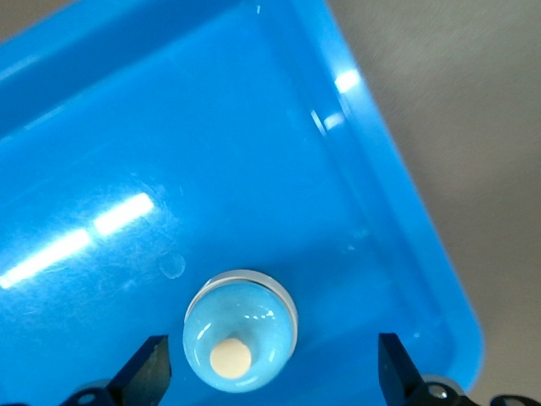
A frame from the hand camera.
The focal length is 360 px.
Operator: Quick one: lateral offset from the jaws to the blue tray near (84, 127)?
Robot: 10.9 cm left
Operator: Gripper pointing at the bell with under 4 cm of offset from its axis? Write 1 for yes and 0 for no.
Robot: 1
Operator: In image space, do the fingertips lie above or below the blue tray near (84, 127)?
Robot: below
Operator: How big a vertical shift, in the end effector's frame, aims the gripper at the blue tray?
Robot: 10.2 cm up
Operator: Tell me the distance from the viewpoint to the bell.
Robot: 17.9 cm
